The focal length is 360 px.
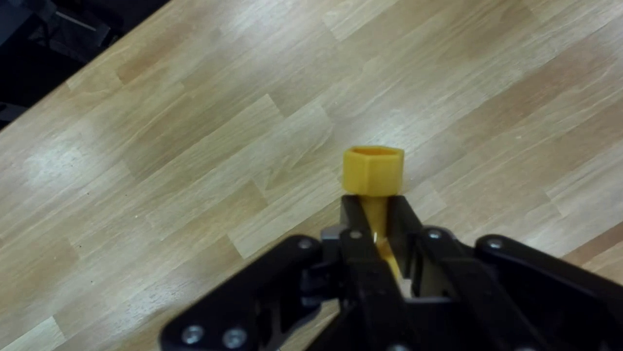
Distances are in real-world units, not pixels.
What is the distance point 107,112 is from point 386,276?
12.60 inches

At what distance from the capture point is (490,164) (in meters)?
0.28

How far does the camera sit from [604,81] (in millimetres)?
275

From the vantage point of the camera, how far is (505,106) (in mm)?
283

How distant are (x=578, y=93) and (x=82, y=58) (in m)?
0.47

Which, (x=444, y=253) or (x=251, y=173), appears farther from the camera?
(x=251, y=173)

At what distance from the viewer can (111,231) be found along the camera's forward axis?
1.066 feet

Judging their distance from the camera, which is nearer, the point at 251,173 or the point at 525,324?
the point at 525,324

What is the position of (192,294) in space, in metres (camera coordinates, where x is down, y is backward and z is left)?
(0.104, -0.315, 0.105)

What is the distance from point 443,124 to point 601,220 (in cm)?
14.0

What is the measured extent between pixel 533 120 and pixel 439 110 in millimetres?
72

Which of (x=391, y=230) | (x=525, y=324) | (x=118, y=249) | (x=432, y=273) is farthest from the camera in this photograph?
(x=118, y=249)

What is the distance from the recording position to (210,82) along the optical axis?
314 millimetres

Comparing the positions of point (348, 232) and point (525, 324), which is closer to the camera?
point (525, 324)

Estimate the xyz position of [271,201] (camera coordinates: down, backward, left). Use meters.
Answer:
(0.021, -0.307, 0.034)

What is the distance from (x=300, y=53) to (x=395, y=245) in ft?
0.68

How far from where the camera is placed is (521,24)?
282 millimetres

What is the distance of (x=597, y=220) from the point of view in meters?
0.28

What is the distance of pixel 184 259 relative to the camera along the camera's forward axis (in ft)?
1.04

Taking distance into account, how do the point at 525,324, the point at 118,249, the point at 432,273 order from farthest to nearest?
1. the point at 118,249
2. the point at 432,273
3. the point at 525,324

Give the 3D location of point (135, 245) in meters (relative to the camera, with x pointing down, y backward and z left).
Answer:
(0.062, -0.322, 0.158)

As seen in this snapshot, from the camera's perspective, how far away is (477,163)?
0.938 feet

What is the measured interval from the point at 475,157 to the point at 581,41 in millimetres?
119
